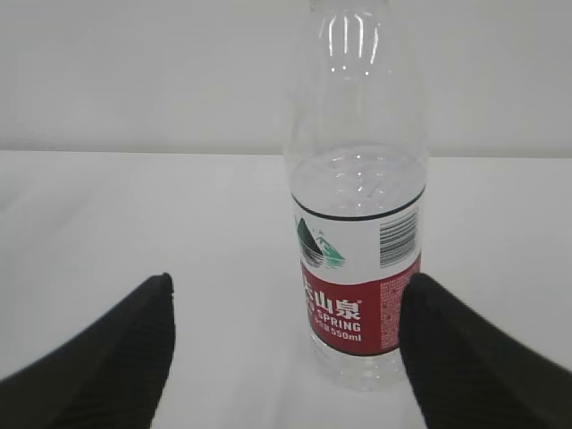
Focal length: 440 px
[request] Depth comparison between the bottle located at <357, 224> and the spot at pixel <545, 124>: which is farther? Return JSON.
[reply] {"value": "spot at pixel <545, 124>"}
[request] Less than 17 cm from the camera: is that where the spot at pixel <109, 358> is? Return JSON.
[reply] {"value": true}
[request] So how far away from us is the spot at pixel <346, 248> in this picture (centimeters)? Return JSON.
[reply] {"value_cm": 19.1}
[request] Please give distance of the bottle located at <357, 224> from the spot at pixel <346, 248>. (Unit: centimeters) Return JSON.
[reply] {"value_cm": 1.4}
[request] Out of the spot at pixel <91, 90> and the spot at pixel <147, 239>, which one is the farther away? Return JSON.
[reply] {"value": "spot at pixel <91, 90>"}
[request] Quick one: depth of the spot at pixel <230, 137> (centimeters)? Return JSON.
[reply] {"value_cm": 51.4}
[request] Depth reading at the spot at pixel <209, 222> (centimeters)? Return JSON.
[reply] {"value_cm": 40.4}
